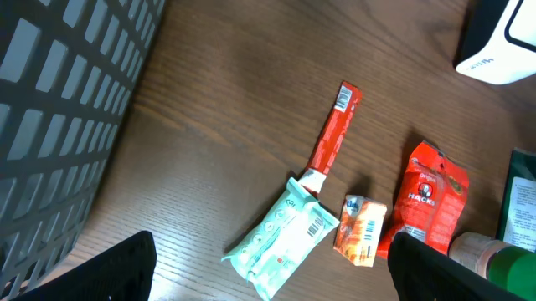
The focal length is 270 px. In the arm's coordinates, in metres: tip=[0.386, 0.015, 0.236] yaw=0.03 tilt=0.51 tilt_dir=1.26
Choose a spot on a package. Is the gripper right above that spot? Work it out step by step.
Package: at (432, 193)
Going straight down, the gripper lands at: (232, 182)
Offset right in the image ≈ 0.242 m
Offset up in the image ≈ -0.011 m
Image right, in the arm's axes = (cos(yaw), sin(yaw)) = (cos(0.03), sin(0.03)) = (1.000, 0.030)
Image up, in the arm's axes = (-sin(yaw), cos(yaw)) = (-0.030, 1.000)
Move = offset right × image right + offset up × image up = 0.242 × (1.000, 0.030) + (-0.011) × (-0.030, 1.000) = (0.242, -0.004) m
Goal = tip + move = (0.386, 0.015) + (0.242, -0.004) = (0.628, 0.011) m
Distance to move = √(0.242² + (-0.004)²) = 0.242 m
Lined up (within 0.02 m)? 0.242 ≥ 0.02, so no
